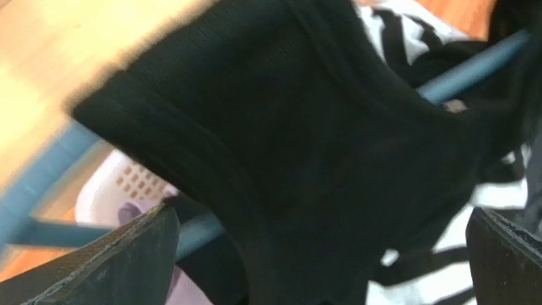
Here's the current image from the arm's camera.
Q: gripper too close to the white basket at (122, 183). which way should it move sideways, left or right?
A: right
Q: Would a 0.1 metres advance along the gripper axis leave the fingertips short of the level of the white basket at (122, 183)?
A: yes
